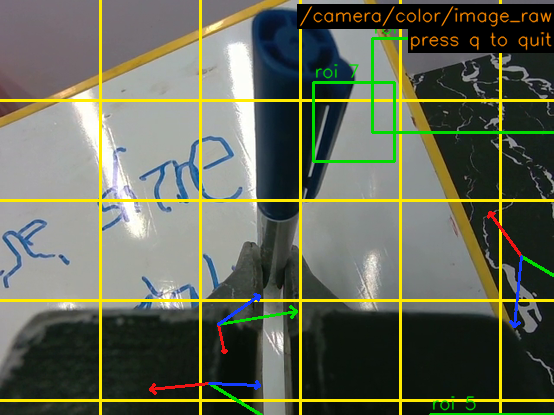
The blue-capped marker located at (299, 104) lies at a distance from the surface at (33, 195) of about 24 cm.
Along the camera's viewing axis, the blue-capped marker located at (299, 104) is 5 cm out.
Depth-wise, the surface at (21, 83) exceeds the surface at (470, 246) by 36 cm.
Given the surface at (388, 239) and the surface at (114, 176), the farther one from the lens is the surface at (114, 176).
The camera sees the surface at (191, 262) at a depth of 20 cm.
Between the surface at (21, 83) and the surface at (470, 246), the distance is 66 cm.
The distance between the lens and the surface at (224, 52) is 20 cm.
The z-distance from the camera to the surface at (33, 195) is 22 cm.
